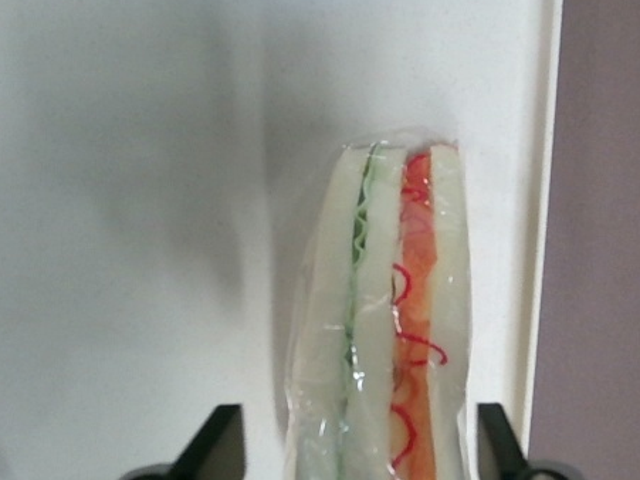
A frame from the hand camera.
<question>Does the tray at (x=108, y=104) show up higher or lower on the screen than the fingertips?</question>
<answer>higher</answer>
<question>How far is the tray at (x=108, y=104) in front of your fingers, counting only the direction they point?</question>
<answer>6.6 centimetres</answer>
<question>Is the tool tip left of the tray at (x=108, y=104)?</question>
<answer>no</answer>
